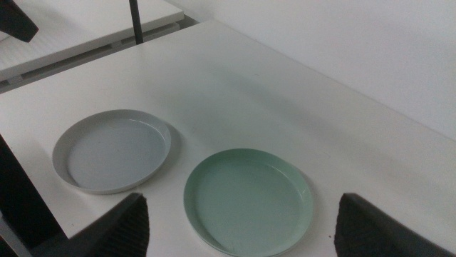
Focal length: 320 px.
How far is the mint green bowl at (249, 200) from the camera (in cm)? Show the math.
True size ≈ 18.1 cm
Opposite edges: (184, 202), (313, 202)
Size in pixels = 313 - 184 = 129 px
Distance = focal length × true size / size in pixels = 320 × 18.1 / 129 = 44.9 cm
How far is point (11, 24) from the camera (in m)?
0.329
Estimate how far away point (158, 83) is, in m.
0.686
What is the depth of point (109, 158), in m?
0.523
